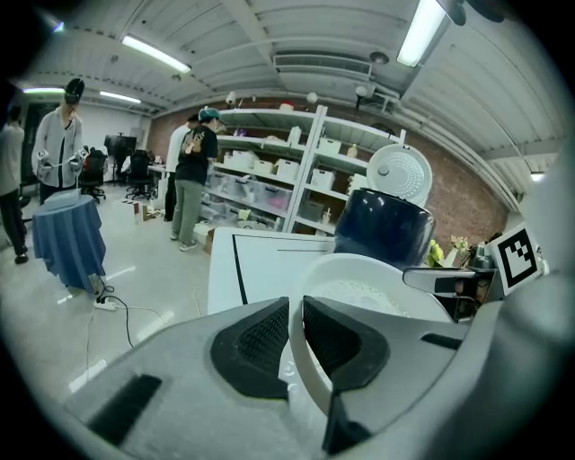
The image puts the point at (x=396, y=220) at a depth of 0.8 feet.
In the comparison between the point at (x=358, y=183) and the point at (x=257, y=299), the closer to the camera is the point at (x=257, y=299).
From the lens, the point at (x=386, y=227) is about 0.9 feet away.
